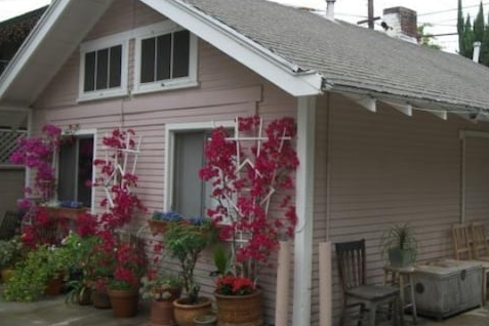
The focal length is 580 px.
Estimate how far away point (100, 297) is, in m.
7.367
